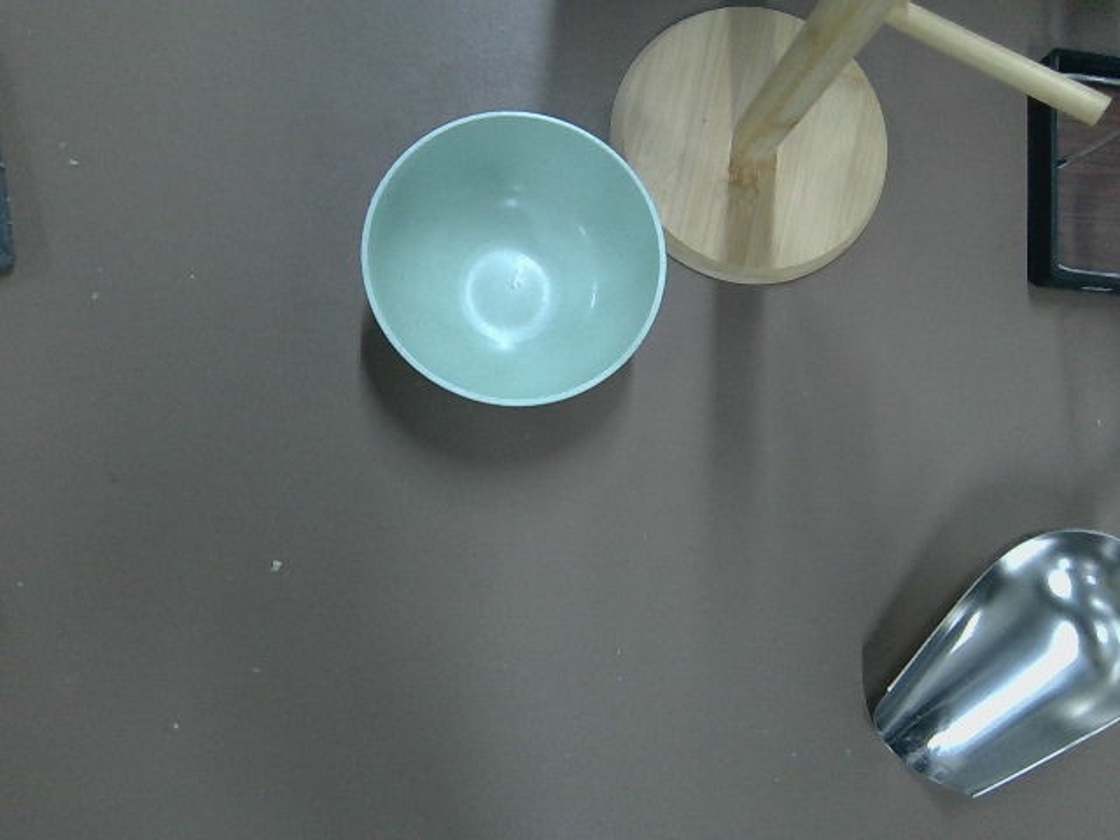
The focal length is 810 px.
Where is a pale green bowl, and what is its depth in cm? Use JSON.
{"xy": [515, 245], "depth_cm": 40.5}
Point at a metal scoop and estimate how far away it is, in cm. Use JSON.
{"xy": [1012, 681], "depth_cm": 39.9}
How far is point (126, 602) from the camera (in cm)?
37.5
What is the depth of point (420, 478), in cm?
39.6
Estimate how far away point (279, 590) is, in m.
0.383
